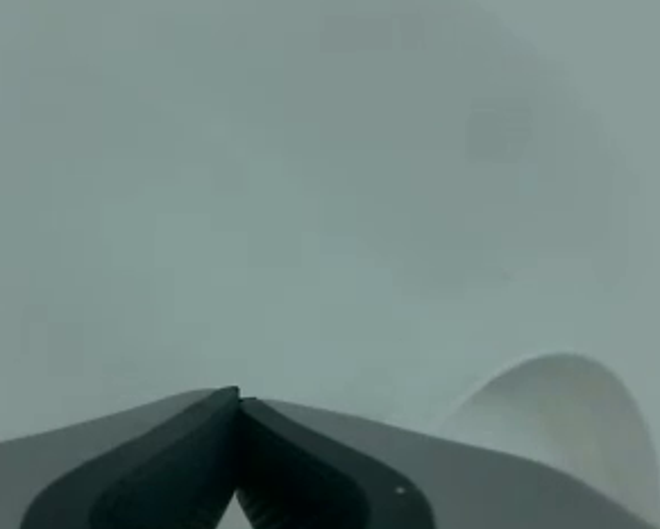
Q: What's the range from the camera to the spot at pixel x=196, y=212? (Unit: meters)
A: I'd say 0.22 m.
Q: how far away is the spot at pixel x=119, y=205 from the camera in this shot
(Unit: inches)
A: Estimated at 8 in.
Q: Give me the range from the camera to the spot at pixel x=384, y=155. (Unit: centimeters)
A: About 25 cm from the camera.
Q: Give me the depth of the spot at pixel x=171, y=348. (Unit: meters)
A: 0.22 m, roughly.
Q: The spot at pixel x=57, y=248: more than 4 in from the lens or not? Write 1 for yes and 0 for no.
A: 1
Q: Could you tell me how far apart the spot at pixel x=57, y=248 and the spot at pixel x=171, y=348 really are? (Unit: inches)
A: They're about 4 in apart.
